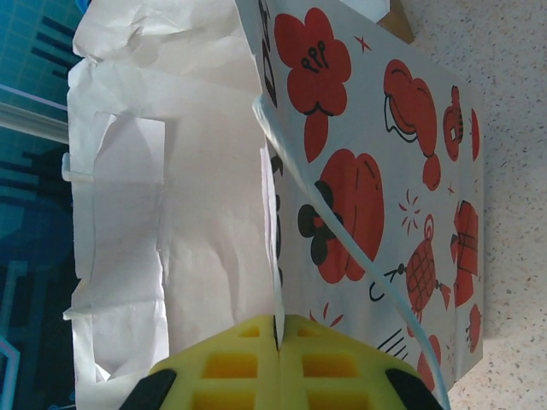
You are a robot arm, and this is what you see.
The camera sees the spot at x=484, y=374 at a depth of 0.281 m.
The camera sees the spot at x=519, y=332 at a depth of 0.269 m.
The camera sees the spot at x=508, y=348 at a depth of 0.272 m.
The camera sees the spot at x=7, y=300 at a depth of 0.701 m.
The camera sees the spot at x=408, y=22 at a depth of 0.394 m.
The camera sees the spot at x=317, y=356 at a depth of 0.070 m.
